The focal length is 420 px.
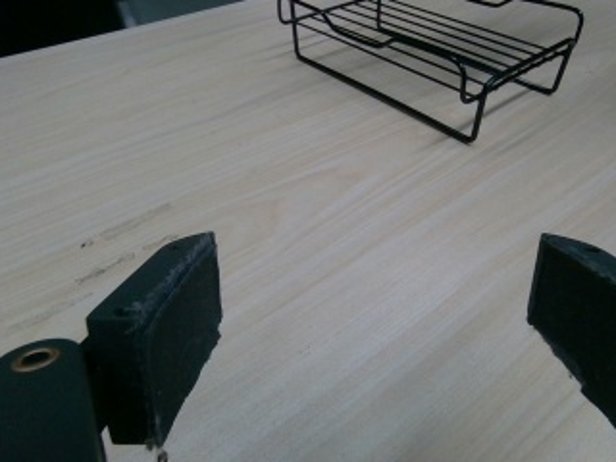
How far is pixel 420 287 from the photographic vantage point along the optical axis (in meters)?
0.197

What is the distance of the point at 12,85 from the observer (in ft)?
1.241

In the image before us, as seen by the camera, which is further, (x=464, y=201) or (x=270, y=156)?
(x=270, y=156)

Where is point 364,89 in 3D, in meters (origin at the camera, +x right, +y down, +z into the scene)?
(0.046, -0.114, 0.333)

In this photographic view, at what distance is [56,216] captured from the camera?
25.3 centimetres

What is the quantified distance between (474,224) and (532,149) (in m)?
0.090

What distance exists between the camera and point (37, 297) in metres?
0.211

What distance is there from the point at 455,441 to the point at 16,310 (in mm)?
203

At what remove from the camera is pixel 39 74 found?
392mm

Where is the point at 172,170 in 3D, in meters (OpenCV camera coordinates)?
(-0.087, -0.039, 0.276)

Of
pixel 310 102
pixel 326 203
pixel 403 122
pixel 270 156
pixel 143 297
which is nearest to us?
pixel 143 297

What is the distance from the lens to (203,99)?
341 mm

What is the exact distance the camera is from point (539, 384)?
0.524 feet

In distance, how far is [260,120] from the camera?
31.3cm

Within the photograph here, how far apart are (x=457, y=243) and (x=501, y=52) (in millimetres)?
252

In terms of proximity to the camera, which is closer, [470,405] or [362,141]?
[470,405]

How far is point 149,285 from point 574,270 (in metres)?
0.082
